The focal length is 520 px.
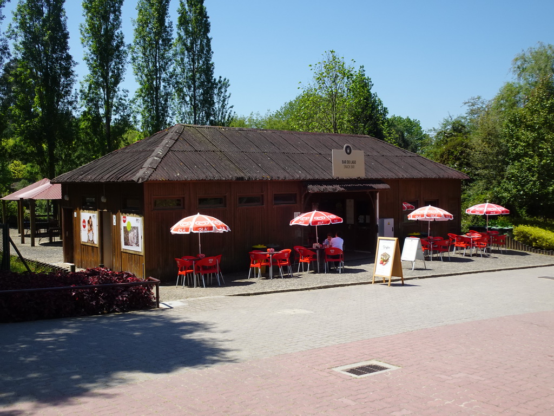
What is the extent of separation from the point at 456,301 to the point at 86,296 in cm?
895

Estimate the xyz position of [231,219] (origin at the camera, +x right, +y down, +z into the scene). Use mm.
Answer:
(-1608, 409, 18297)

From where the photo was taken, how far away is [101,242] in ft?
63.2

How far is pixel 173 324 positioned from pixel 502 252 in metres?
19.6

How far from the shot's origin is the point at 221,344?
8.73 m

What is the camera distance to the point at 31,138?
31.9 m

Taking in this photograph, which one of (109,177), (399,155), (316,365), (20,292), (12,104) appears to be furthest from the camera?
(12,104)

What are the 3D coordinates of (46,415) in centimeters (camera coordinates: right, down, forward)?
(-245, 221, 554)

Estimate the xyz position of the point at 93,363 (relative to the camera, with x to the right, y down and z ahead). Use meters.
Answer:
(-2.63, 2.23, 7.47)

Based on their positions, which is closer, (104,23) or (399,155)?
(399,155)

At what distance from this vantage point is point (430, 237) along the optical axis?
71.1 feet

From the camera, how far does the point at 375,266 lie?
54.2ft

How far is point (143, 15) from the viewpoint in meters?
37.0

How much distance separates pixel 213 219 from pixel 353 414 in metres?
10.7

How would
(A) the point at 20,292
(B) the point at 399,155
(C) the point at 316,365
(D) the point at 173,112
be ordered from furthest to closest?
(D) the point at 173,112
(B) the point at 399,155
(A) the point at 20,292
(C) the point at 316,365

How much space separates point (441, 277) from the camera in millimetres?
18141

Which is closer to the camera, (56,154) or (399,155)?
(399,155)

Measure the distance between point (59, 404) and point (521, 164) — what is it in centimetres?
2853

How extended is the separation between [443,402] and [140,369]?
159 inches

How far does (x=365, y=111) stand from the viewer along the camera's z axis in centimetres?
4847

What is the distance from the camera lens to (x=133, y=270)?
1723cm

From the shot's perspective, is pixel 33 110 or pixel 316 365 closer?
pixel 316 365

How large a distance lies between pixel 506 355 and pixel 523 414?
2497 mm
